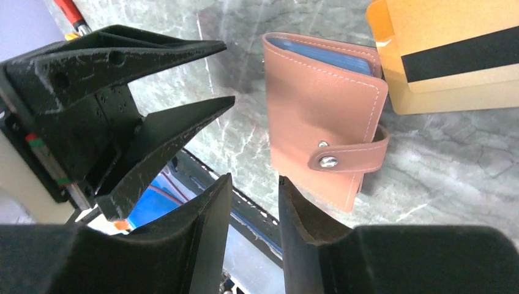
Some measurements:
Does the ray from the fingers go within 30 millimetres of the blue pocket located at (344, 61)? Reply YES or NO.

NO.

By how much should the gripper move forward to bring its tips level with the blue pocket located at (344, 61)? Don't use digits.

Thirty-six millimetres.

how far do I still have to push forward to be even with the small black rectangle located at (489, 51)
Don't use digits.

Five millimetres.

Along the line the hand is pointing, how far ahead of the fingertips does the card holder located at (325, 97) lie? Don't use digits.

Twenty-nine millimetres.

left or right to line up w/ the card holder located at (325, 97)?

Right.

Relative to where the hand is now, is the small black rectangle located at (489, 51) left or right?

Right.

